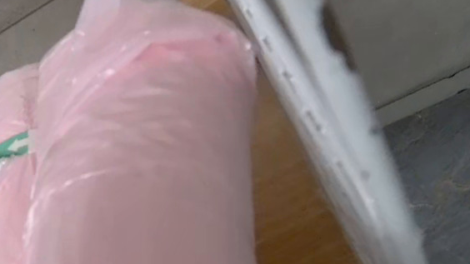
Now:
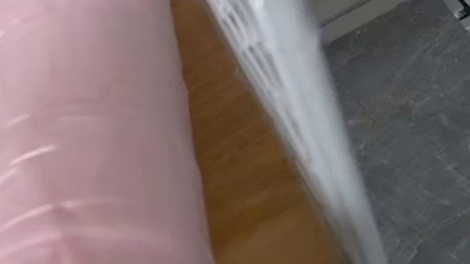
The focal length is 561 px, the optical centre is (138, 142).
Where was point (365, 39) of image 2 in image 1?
[426, 123]
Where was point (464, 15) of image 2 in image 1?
out of view
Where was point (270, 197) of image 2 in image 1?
out of view
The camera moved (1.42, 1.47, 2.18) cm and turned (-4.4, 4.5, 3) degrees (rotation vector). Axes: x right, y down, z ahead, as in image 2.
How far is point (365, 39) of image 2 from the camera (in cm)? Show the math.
Match in image 1: (426, 123)
Lens distortion: small, but non-square pixels can throw off triangulation
Depth ≈ 43.3 cm
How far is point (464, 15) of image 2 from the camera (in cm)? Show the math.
Match in image 1: out of view, so can't triangulate
Depth ≈ 41.3 cm
